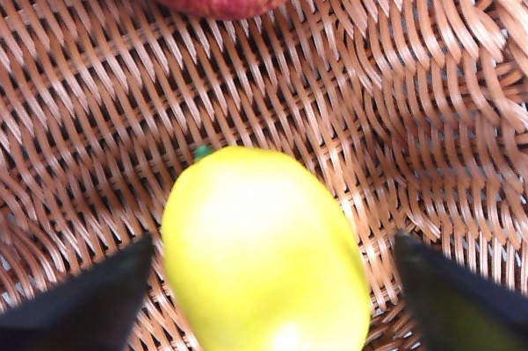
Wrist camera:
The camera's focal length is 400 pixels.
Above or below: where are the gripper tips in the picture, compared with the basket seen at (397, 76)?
The gripper tips appear below the basket seen at (397, 76) in the picture.
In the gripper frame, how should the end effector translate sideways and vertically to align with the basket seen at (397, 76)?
Move 1.7 in right and 2.0 in up.
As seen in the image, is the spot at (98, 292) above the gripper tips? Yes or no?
No.
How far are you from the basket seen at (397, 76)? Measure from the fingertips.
Around 2.9 in, I'd say.
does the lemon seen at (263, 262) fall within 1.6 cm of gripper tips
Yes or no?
No.
